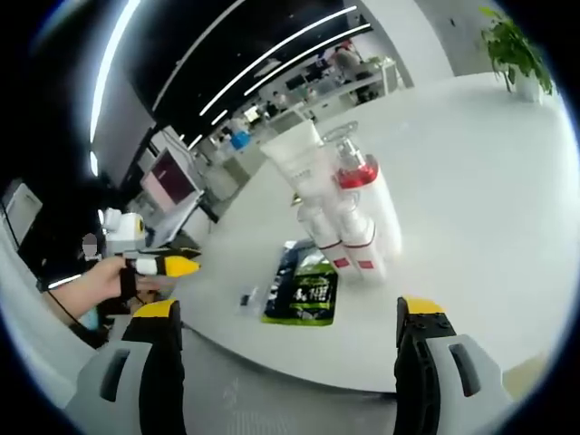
### Is the distance from the camera to the dark green sachet at (308, 294) smaller than the distance from the camera to the red-collared pump bottle at (355, 177)?
[A] No [B] Yes
A

### How far is the tall white tube at (294, 159) from where the picture was taken?
[A] 11.7 cm [B] 18.1 cm
B

### Guess how far pixel (369, 67) is from the lens.
[A] 1102.9 cm [B] 661.8 cm [C] 238.3 cm [D] 397.1 cm
C

### Is pixel (213, 315) less than 60 cm away from where the picture was taken?
[A] Yes [B] No
A

### Which of these two is further from the camera: pixel (335, 86), pixel (260, 364)?
[A] pixel (260, 364) [B] pixel (335, 86)
B

